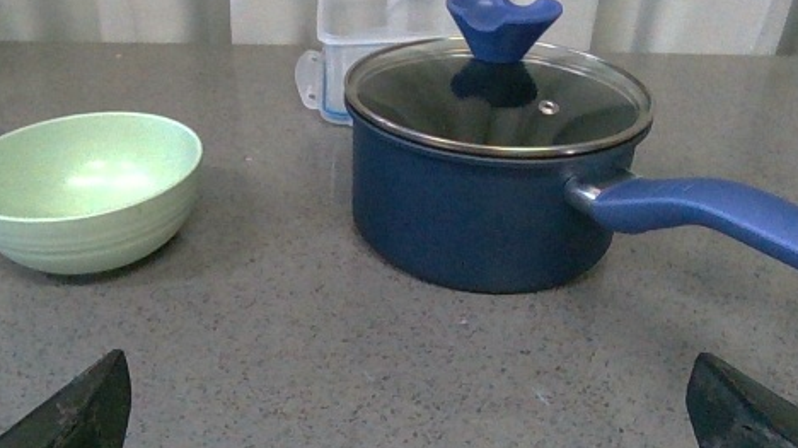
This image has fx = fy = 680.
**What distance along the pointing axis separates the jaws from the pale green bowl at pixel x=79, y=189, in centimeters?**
Still 30.6cm.

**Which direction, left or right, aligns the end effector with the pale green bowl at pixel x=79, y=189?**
From what I can see, left.

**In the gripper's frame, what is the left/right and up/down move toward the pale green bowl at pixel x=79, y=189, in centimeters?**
Move 17.5cm left and 13.1cm down.

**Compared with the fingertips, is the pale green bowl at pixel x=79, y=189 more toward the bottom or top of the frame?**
The pale green bowl at pixel x=79, y=189 is nearer the top of the frame than the fingertips.

